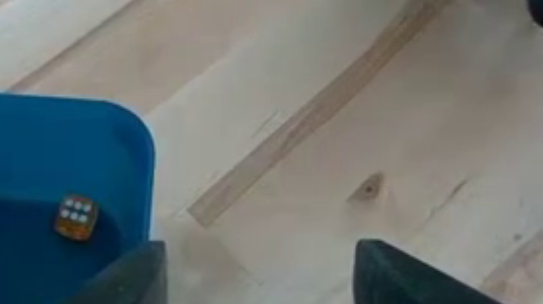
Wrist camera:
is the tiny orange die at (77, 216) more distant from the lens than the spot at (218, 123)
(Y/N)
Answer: N.
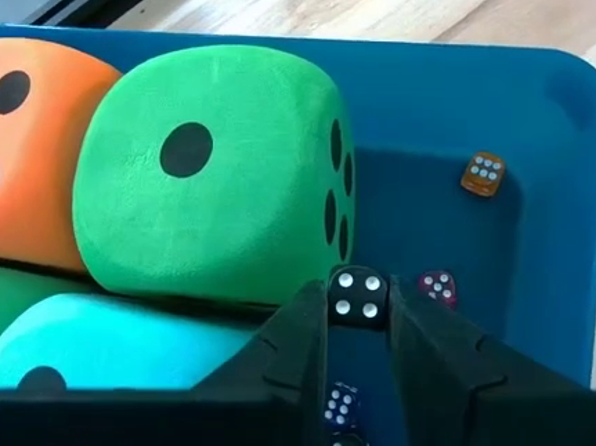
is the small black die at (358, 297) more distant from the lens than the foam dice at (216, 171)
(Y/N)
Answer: N.
